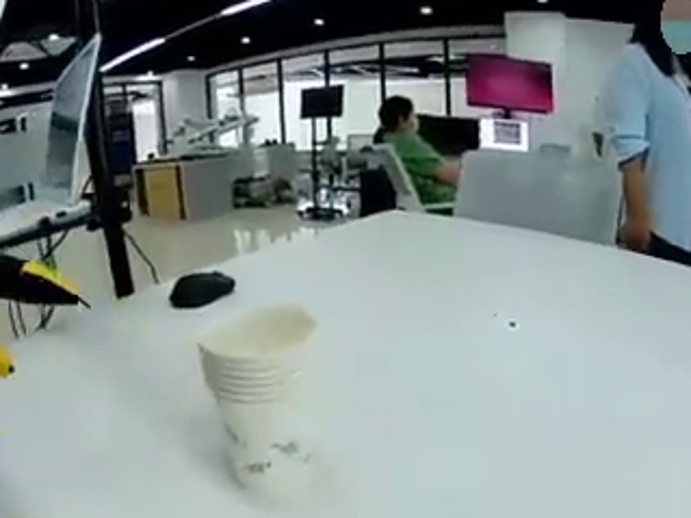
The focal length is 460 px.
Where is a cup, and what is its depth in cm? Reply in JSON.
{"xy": [254, 354], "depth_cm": 24.5}
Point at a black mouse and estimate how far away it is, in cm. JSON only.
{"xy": [196, 289], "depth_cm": 63.2}
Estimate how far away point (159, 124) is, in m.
5.250
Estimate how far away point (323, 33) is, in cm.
486.9
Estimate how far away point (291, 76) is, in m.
5.185
